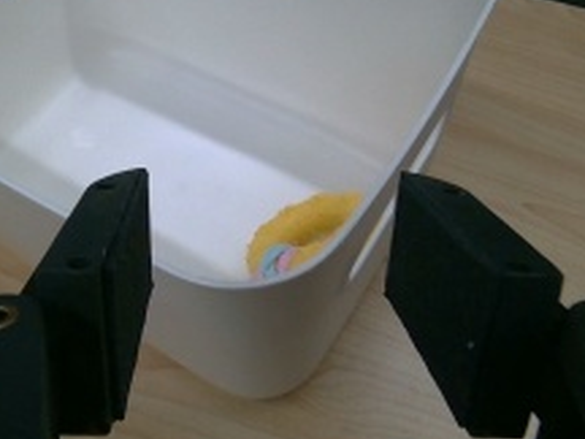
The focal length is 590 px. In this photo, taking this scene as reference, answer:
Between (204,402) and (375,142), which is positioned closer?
(204,402)

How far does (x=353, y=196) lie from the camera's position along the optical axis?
320mm

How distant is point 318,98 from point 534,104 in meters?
0.138

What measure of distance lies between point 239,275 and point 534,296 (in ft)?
0.811

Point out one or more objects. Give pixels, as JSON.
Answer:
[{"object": "small yellow ring", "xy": [301, 234]}]

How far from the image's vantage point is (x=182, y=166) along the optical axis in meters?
0.351

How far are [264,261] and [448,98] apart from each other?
12.3 centimetres

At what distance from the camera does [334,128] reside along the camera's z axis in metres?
0.349

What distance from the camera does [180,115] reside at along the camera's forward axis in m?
0.368

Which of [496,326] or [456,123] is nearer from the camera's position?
[496,326]

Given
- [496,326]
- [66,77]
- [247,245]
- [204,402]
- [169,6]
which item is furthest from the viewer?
[66,77]

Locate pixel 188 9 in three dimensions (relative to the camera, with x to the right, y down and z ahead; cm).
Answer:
(-6.3, -12.6, 34.3)

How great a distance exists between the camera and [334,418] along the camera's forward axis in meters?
0.282

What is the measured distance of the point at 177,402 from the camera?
0.933ft

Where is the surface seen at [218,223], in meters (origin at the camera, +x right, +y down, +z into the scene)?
(-0.043, 0.002, 0.332)

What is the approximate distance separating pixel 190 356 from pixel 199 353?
16 mm

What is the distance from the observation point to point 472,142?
1.194ft

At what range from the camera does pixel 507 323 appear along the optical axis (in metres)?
0.077
